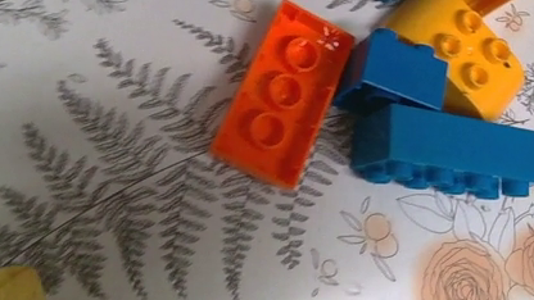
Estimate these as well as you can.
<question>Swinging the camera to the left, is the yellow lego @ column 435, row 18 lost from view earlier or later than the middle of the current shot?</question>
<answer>earlier</answer>
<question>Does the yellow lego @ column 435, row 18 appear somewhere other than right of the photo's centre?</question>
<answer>no</answer>
